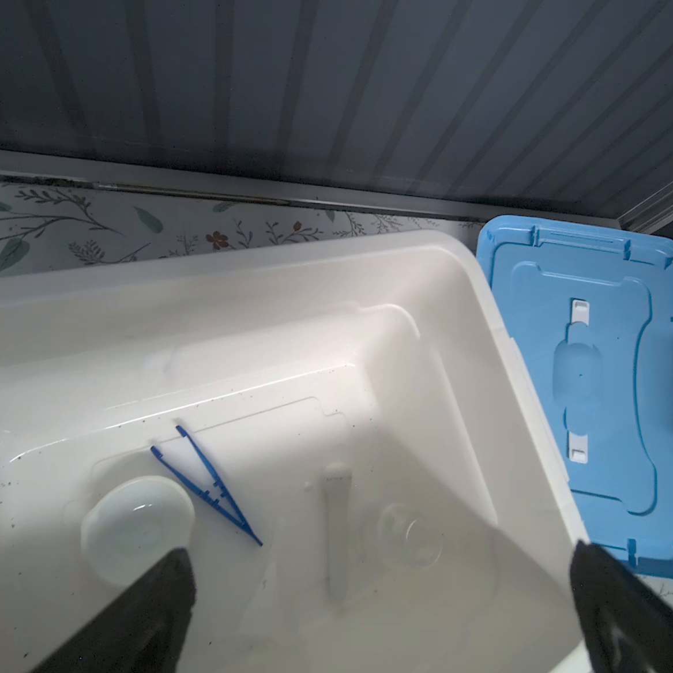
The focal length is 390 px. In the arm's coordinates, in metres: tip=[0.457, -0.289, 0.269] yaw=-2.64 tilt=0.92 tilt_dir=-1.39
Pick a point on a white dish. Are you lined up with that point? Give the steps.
White dish: pixel (135, 526)
Going straight down, the gripper lands at: (261, 534)
Gap right in the image ~ -0.084 m
Gap up in the image ~ 0.006 m
Image right, in the arm's axes = (cos(yaw), sin(yaw)) = (cos(-2.64), sin(-2.64)) = (-0.877, -0.481)
Image up, in the arm's axes = (-sin(yaw), cos(yaw)) = (0.481, -0.877)
Move = gap right * image right + gap up * image up = -0.084 * (-0.877, -0.481) + 0.006 * (0.481, -0.877) = (0.077, 0.035) m
Target = tip + move = (0.457, -0.289) + (0.077, 0.035) = (0.534, -0.254) m
Distance to move = sqrt(0.077**2 + 0.035**2) = 0.085 m
Lined up (within 0.02 m)? 0.085 >= 0.02, so no
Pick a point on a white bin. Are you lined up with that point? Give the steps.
White bin: pixel (188, 270)
Going straight down, the gripper lands at: (261, 534)
Gap right in the image ~ -0.063 m
Gap up in the image ~ 0.108 m
Image right, in the arm's axes = (cos(yaw), sin(yaw)) = (cos(-2.64), sin(-2.64)) = (-0.877, -0.481)
Image up, in the arm's axes = (-sin(yaw), cos(yaw)) = (0.481, -0.877)
Move = gap right * image right + gap up * image up = -0.063 * (-0.877, -0.481) + 0.108 * (0.481, -0.877) = (0.107, -0.064) m
Target = tip + move = (0.457, -0.289) + (0.107, -0.064) = (0.564, -0.353) m
Distance to move = sqrt(0.107**2 + (-0.064)**2) = 0.125 m
Lined up (within 0.02 m)? 0.125 >= 0.02, so no
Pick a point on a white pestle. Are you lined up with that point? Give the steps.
White pestle: pixel (337, 526)
Going straight down, the gripper lands at: (261, 534)
Gap right in the image ~ 0.061 m
Gap up in the image ~ 0.004 m
Image right, in the arm's axes = (cos(yaw), sin(yaw)) = (cos(-2.64), sin(-2.64)) = (-0.877, -0.481)
Image up, in the arm's axes = (-sin(yaw), cos(yaw)) = (0.481, -0.877)
Move = gap right * image right + gap up * image up = 0.061 * (-0.877, -0.481) + 0.004 * (0.481, -0.877) = (-0.052, -0.033) m
Target = tip + move = (0.457, -0.289) + (-0.052, -0.033) = (0.405, -0.322) m
Distance to move = sqrt((-0.052)**2 + (-0.033)**2) = 0.062 m
Lined up (within 0.02 m)? 0.062 >= 0.02, so no
